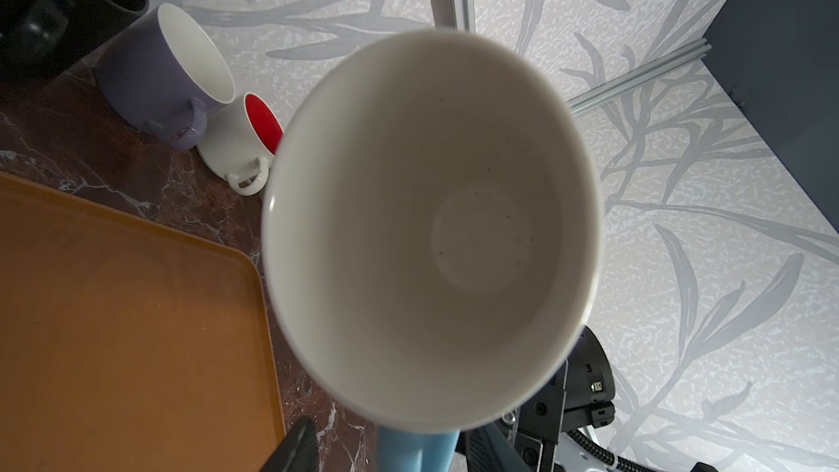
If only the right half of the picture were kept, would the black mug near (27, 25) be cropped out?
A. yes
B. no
A. yes
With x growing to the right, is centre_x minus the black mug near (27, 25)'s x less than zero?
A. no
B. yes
A. no
